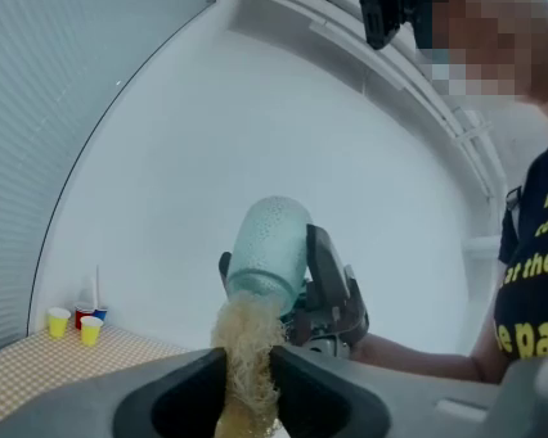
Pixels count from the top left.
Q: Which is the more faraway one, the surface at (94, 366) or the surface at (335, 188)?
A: My answer is the surface at (335, 188).
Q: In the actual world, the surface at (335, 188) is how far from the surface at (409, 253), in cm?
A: It comes to 71.2 centimetres.
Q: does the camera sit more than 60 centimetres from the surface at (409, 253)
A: yes
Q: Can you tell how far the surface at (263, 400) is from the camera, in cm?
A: The camera is 7.8 centimetres from the surface at (263, 400).
